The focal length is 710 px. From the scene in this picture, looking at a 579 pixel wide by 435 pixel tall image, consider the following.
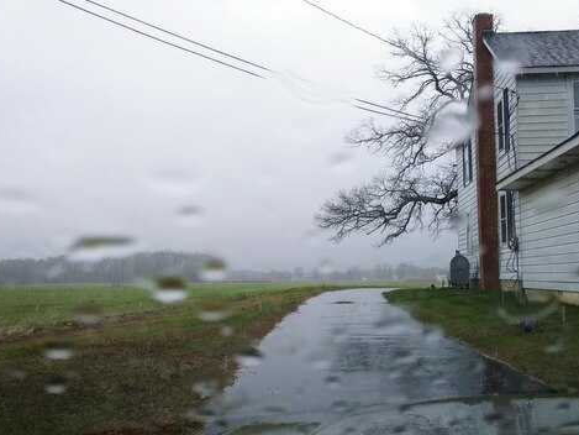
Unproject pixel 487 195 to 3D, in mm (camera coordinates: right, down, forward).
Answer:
(6091, -665, 21579)

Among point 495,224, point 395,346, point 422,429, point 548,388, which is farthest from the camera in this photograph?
point 495,224

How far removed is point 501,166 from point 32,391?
51.6 ft

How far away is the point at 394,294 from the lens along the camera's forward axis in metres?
27.5

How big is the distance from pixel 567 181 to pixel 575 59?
186 inches

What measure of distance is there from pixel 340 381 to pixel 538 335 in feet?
13.7

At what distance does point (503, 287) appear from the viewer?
2070 centimetres

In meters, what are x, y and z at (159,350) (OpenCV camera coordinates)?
(-2.16, 2.22, 11.87)

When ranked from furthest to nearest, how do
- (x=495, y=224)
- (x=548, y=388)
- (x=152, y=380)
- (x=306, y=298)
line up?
(x=306, y=298)
(x=495, y=224)
(x=152, y=380)
(x=548, y=388)

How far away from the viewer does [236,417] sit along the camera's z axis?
706cm

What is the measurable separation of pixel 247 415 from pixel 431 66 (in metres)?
26.0

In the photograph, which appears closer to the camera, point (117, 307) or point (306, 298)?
point (117, 307)

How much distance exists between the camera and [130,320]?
17.3 metres

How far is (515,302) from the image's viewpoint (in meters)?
17.0

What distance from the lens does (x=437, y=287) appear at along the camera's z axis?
95.8ft

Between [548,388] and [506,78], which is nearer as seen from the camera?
[548,388]

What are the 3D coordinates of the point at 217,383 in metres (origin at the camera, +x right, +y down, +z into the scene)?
(-0.91, 2.11, 9.01)

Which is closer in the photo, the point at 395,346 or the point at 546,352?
the point at 546,352

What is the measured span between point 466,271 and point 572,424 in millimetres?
19103

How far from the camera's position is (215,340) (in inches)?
520

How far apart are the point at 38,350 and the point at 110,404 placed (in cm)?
424

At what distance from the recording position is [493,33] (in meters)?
21.6

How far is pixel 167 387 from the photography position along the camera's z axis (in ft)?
28.9
